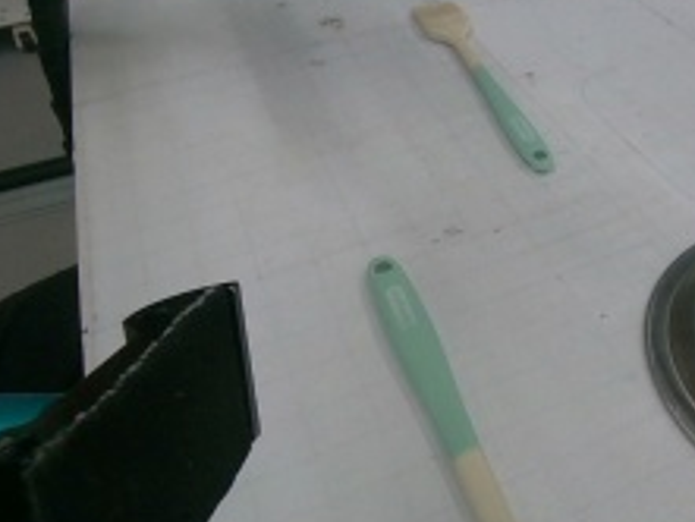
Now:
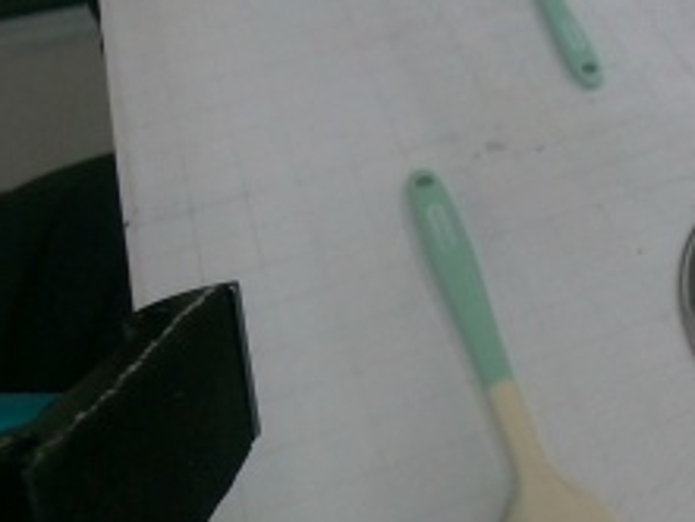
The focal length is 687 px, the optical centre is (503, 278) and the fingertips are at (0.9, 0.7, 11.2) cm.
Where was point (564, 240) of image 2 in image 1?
[526, 311]
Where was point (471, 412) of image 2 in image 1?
[437, 487]
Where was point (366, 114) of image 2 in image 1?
[326, 213]
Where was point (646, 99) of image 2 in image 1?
[597, 178]
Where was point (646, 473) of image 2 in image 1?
out of view
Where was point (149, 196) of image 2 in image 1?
[109, 303]
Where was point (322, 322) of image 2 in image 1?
[280, 409]
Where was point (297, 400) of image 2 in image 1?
[252, 490]
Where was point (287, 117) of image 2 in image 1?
[250, 221]
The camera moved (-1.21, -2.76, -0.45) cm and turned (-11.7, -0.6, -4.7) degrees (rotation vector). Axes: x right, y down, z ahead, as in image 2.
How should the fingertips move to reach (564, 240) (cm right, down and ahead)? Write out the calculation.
Same point in image 1: (526, 311)
Lens distortion: small
Corrected for the turn = (526, 311) rotated by (11.7, 0.6, 4.7) degrees = (537, 172)
Disparity in y = 172 − 240 = -68 px
Pixels from centre = 172 − 278 = -106 px
Depth = (focal length × move down − pixels from centre × move ahead) / disparity = (687 × (-2.76) − (-106) × (-0.45)) / (-68) = (-1896.12 − 47.7) / (-68) = -1943.82 / (-68) = 28.6 cm
Right of the camera = (x − centre x) × depth / focal length = (564 − 503) × 28.6 / 687 = 2.5 cm
Down from the camera = (y − centre y) × depth / focal length = (240 − 278) × 28.6 / 687 = -1.6 cm
From the fingertips = (right, down, depth) − fingertips = (2.5, -1.6, 28.6) − (0.9, 0.7, 11.2) = (1.6, -2.3, 17.4) cm
Would the fingertips close on that exact spot? no
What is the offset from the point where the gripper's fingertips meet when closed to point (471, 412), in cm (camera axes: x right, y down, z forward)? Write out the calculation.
Same point in image 1: (437, 487)
Lens distortion: small
Corrected for the turn = (437, 487) rotated by (11.7, 0.6, 4.7) degrees = (436, 335)
Disparity in y = 335 − 412 = -77 px
Pixels from centre = 335 − 278 = 57 px
Depth = (focal length × move down − pixels from centre × move ahead) / disparity = (687 × (-2.76) − 57 × (-0.45)) / (-77) = (-1896.12 − (-25.65)) / (-77) = -1870.47 / (-77) = 24.3 cm
Right of the camera = (x − centre x) × depth / focal length = (471 − 503) × 24.3 / 687 = -1.1 cm
Down from the camera = (y − centre y) × depth / focal length = (412 − 278) × 24.3 / 687 = 4.7 cm
From the fingertips = (right, down, depth) − fingertips = (-1.1, 4.7, 24.3) − (0.9, 0.7, 11.2) = (-2.0, 4.0, 13.1) cm
Would the fingertips close on that exact spot? no
